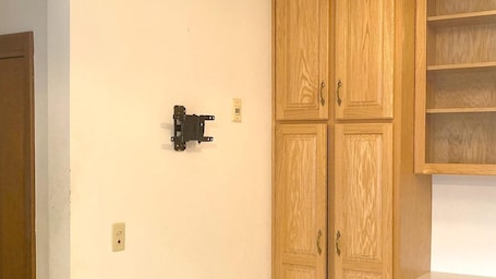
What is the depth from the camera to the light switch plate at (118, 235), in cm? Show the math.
Edge pixels: (118, 222), (118, 251)
Physical span across the view ≈ 12.1 cm
Span in pixels = 251 - 222 = 29 px
Focal length ≈ 640 px
Depth = focal length * physical span / span in pixels = 640 * 12.1 / 29 = 267.0 cm
